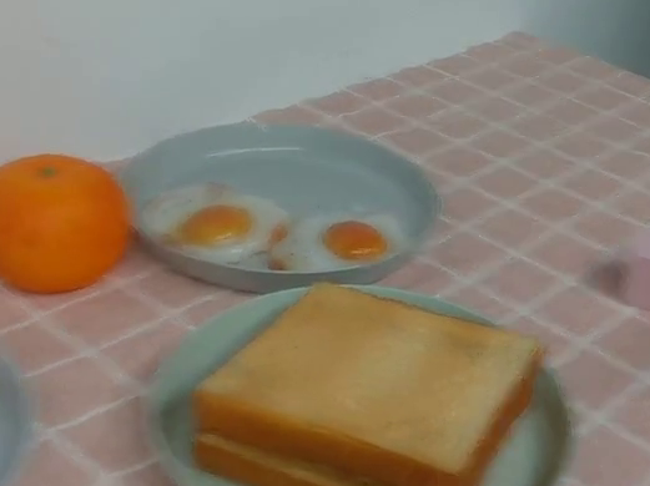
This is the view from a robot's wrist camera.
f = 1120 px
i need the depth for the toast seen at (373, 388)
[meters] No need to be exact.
About 0.48 m
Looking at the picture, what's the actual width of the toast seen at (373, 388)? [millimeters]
About 120 mm
